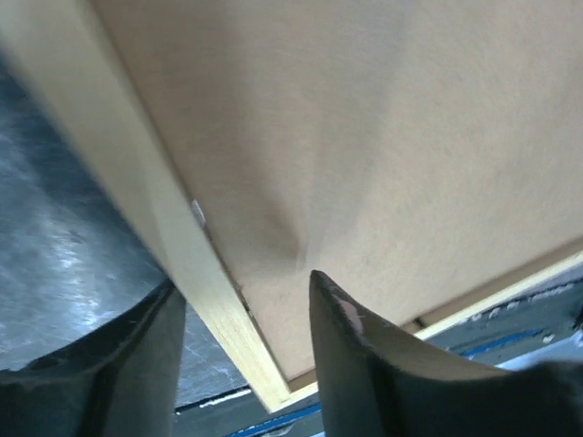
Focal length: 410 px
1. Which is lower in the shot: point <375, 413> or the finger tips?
Point <375, 413>
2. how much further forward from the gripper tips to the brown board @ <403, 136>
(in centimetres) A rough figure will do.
Roughly 2 cm
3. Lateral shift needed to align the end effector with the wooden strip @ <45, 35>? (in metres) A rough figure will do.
Left: 0.04 m
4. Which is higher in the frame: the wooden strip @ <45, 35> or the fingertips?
The wooden strip @ <45, 35>
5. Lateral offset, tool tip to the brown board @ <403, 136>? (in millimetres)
Right: 49 mm
